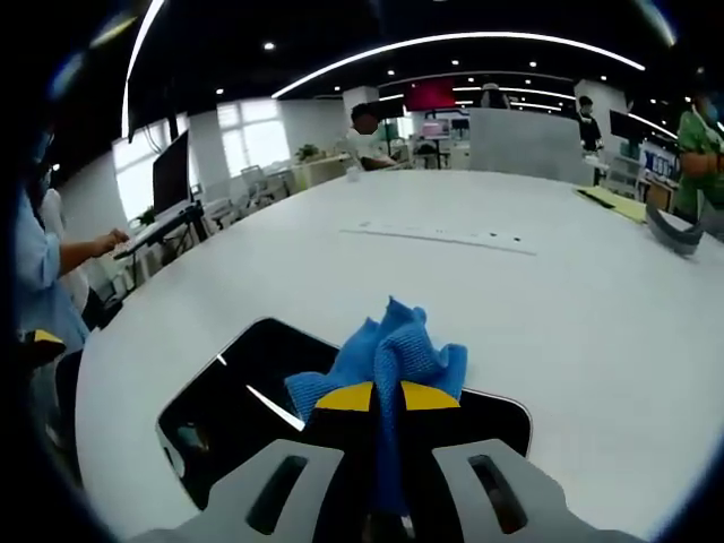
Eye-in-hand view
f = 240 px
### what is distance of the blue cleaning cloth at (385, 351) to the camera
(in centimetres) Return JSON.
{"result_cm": 11.6}

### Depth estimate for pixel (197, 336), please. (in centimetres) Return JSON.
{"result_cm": 20.6}

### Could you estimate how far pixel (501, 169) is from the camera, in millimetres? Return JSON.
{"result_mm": 740}

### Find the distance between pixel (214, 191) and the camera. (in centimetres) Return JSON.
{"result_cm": 356.3}

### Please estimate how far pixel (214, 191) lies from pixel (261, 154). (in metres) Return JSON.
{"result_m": 1.361}

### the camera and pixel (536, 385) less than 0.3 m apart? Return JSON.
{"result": true}

